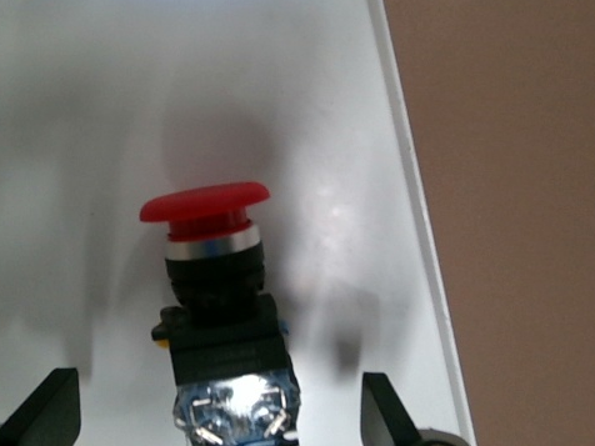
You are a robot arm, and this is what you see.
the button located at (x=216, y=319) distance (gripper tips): 0.04 metres
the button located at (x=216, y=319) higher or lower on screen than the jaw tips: higher
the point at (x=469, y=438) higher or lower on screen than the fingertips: lower
